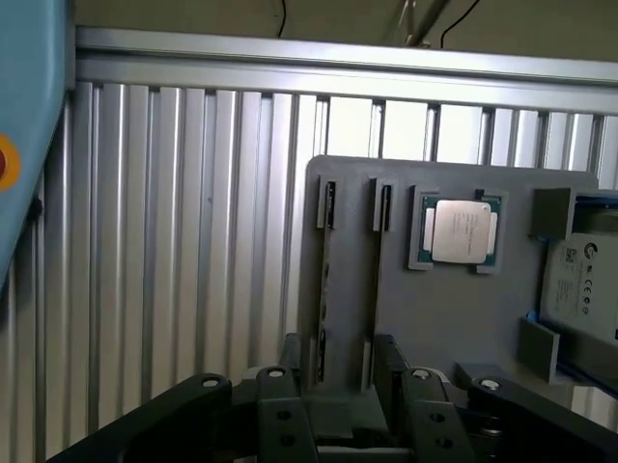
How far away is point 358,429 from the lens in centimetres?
25.4

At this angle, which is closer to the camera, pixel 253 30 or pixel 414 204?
pixel 414 204

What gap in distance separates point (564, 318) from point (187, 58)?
311 mm

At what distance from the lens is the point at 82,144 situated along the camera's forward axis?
10.67 inches

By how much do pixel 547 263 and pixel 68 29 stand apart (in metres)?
0.347

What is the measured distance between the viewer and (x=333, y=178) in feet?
0.794

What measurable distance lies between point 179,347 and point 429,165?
8.86 inches

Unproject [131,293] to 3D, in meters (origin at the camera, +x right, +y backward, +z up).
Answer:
(-0.130, -0.278, -0.043)

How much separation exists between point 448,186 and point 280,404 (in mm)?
220

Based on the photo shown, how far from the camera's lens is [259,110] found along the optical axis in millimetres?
271

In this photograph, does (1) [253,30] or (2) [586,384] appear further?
(1) [253,30]

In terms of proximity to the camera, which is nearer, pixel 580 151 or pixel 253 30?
pixel 580 151

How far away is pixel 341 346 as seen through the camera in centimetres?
27.5

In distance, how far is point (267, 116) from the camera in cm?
27.2

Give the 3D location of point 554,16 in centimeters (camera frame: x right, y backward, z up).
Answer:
(71.1, -108.4, 63.3)

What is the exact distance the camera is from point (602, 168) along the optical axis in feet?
0.900

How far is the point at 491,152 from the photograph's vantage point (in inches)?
10.74

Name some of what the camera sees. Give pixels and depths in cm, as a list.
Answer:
- grey holder plate (444, 319): 27.4 cm
- CPU (463, 232): 25.6 cm
